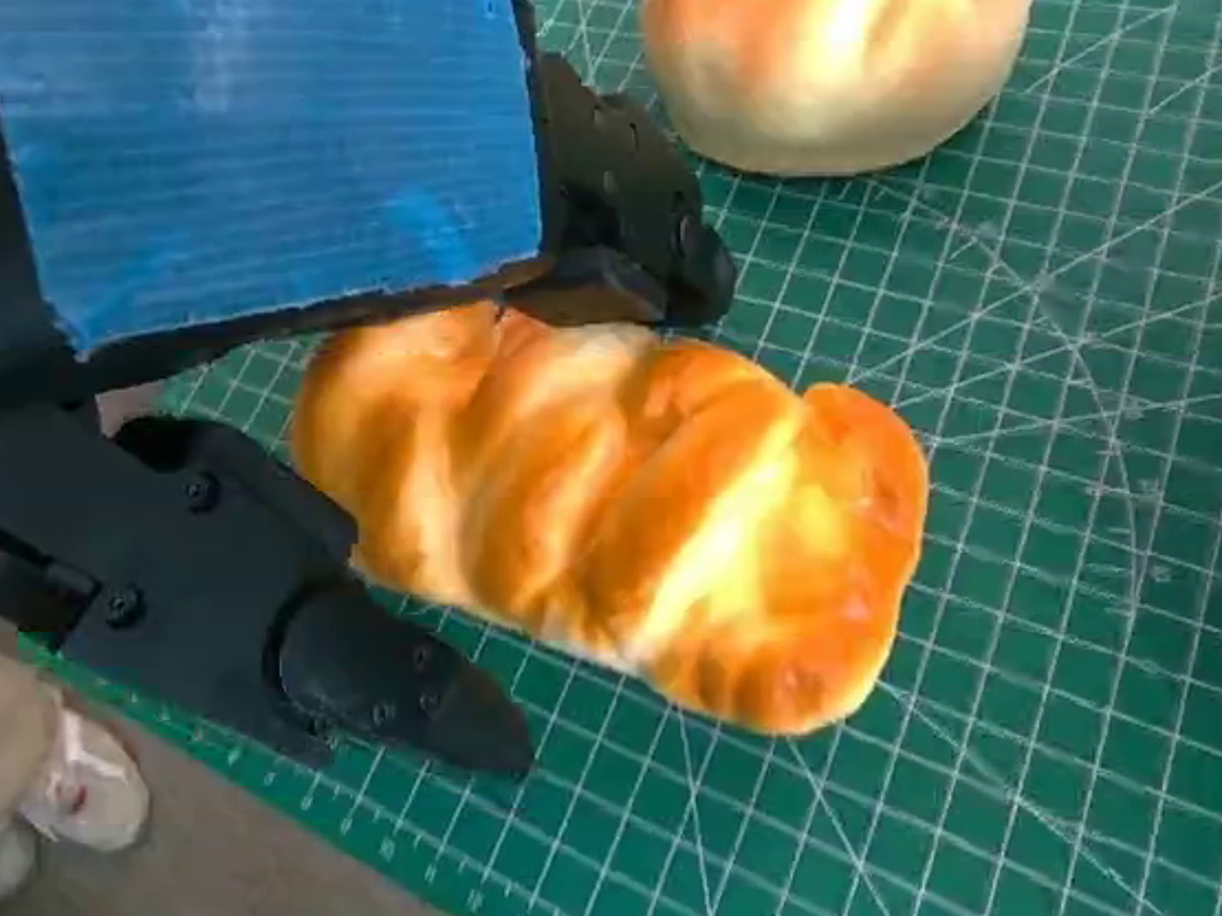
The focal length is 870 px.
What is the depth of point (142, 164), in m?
0.062
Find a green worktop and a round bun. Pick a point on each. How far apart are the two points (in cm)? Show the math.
Green worktop: pixel (1075, 622), depth: about 14.9 cm
Round bun: pixel (833, 25), depth: about 16.2 cm
Offset in the image plane: about 11.6 cm
Depth offset = 16.2 - 14.9 = 1.3 cm
Distance = sqrt(offset in the image plane^2 + depth offset^2) = sqrt(11.6^2 + 1.3^2) = 11.7 cm
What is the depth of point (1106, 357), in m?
0.165
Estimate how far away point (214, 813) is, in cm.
85.8
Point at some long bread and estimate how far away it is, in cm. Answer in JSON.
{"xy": [613, 511], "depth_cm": 13.2}
